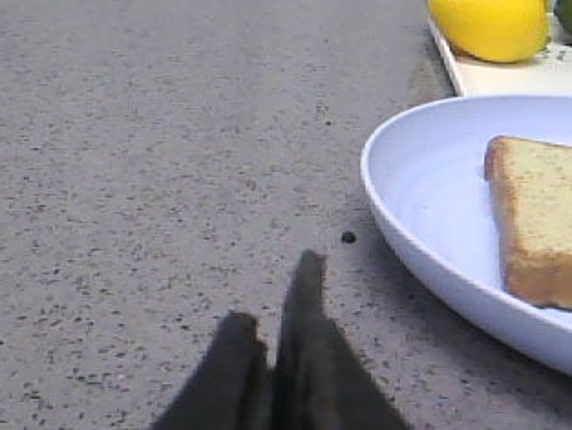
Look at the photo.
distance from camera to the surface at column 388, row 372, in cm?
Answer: 26.8
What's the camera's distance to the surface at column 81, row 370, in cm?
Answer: 25.5
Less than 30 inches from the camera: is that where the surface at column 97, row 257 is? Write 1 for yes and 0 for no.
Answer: 1
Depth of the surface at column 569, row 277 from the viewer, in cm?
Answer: 29.1
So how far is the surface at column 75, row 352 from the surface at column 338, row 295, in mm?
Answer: 90
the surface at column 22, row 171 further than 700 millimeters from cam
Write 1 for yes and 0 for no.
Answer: 0
